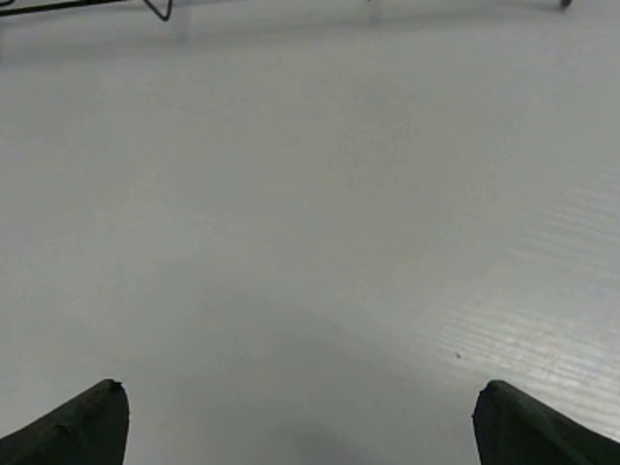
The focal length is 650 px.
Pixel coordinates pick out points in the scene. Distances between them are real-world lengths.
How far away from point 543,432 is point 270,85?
0.307 metres

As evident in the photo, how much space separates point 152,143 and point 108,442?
288mm

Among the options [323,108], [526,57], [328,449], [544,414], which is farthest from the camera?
[323,108]

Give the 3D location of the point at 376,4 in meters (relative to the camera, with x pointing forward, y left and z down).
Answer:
(0.377, -0.037, -0.127)

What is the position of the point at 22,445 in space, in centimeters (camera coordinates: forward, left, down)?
(9.9, 4.5, 3.3)

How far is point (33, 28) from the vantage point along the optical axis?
439 millimetres

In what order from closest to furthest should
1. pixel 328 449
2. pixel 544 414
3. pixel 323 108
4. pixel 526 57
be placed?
pixel 544 414 → pixel 328 449 → pixel 526 57 → pixel 323 108

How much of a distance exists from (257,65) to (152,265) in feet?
0.428

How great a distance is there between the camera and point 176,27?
1.342 ft

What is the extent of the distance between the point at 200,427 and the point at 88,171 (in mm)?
171

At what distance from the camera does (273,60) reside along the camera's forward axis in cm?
38.6

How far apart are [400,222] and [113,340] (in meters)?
0.177

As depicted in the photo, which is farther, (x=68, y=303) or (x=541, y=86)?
(x=68, y=303)

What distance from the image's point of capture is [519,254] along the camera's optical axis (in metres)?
0.325

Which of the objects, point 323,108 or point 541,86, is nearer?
point 541,86

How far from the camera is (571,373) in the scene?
30.5cm

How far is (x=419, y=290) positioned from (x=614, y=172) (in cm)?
11.1

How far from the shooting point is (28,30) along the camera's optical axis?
1.441ft

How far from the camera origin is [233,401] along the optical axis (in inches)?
13.56

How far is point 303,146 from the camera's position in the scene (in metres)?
0.369

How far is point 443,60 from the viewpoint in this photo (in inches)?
14.13

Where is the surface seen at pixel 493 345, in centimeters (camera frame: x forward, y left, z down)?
(31.7, -9.1, 5.6)

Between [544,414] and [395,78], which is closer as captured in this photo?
[544,414]
